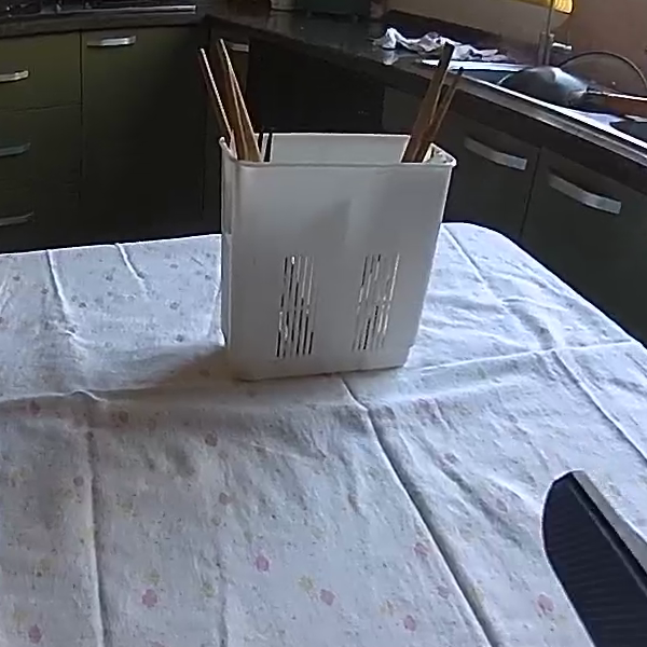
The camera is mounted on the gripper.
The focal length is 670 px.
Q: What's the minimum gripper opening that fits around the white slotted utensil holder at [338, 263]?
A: 0.141 m or so.
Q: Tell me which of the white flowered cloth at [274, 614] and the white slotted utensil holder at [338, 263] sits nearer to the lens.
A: The white flowered cloth is closer.
